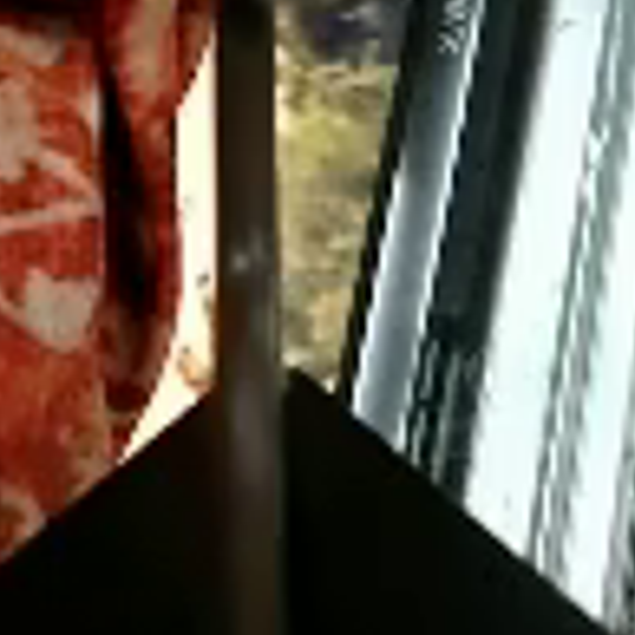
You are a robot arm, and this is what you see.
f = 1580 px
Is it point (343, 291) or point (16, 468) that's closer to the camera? That would be point (16, 468).
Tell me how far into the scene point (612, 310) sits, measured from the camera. It's 349 millimetres away.
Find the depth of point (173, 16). Roughly 306 millimetres from the viewpoint.
